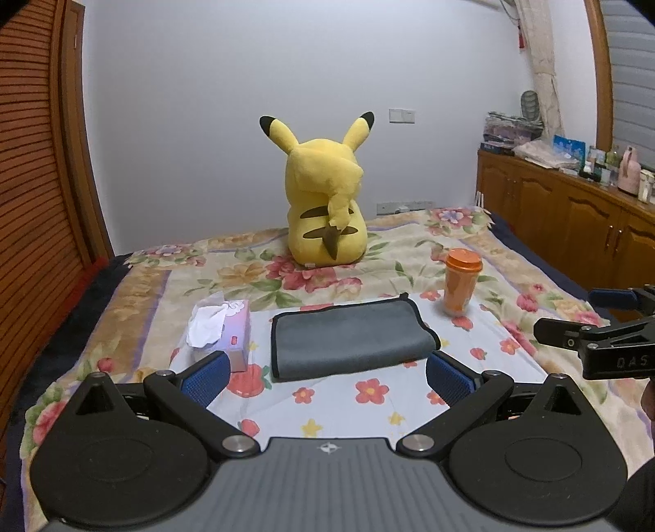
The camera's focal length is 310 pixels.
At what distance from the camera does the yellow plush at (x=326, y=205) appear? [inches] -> It's 32.5 in away.
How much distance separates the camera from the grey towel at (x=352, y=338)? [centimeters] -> About 56.7 cm from the camera.
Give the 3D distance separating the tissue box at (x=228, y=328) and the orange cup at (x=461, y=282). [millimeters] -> Around 464 mm.
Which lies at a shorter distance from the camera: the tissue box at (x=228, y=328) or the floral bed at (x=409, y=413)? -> The floral bed, I think.
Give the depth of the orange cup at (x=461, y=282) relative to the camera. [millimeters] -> The orange cup at (x=461, y=282) sits about 586 mm away.
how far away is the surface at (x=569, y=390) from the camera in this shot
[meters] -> It's about 0.070 m away.
